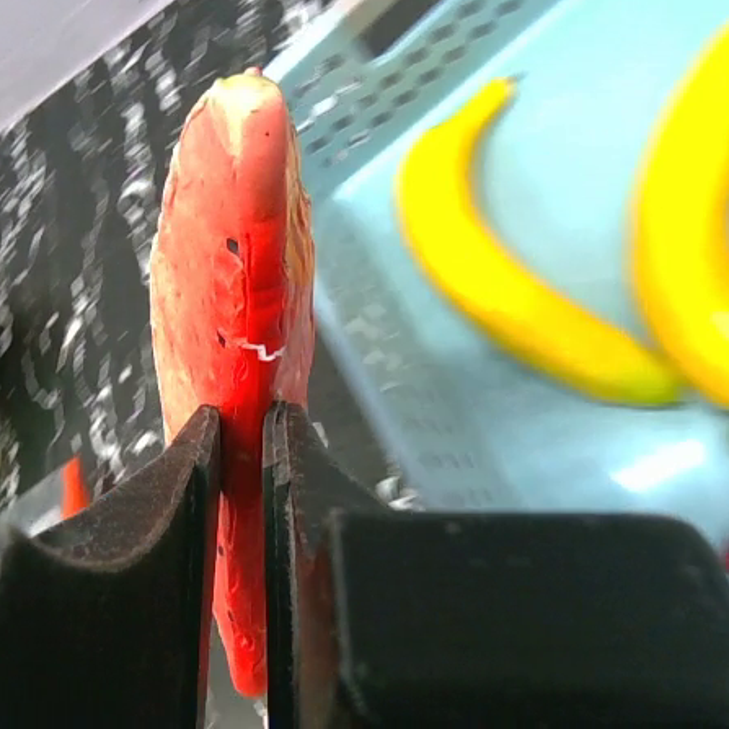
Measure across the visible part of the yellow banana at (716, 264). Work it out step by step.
Physical size ≈ 13.2 cm
Opposite edges: (712, 42), (719, 404)
Size in the image = √((719 - 712)² + (404 - 42)²) = 362 px
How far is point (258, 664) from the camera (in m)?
0.157
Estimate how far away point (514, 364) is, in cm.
27.6
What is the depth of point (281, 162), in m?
0.108
